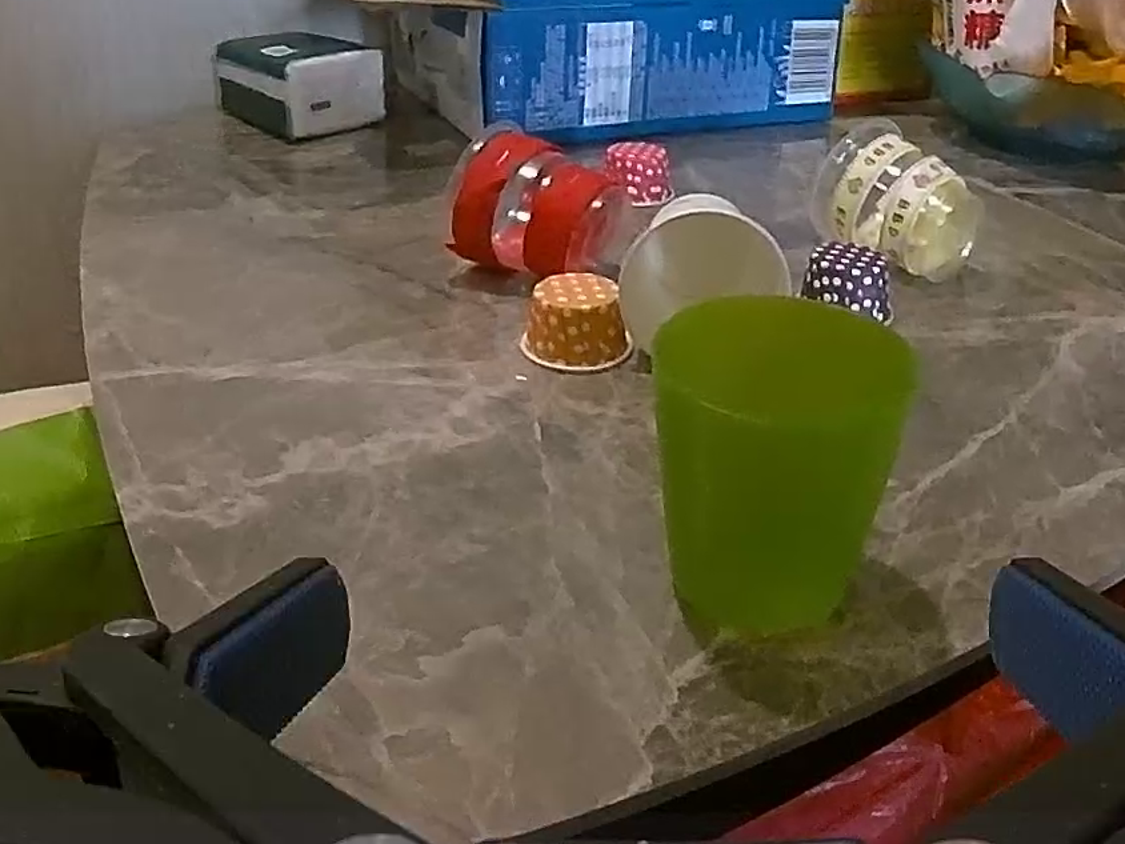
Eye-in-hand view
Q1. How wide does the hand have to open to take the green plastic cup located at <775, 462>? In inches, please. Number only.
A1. 2.5

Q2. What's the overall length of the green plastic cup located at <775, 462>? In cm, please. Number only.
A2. 10.0

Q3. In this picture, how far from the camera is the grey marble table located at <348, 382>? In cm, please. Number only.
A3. 40.1

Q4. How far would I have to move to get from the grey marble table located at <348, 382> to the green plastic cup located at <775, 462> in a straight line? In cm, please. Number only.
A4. 22.2

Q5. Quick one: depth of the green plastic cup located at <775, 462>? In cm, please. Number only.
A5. 24.7

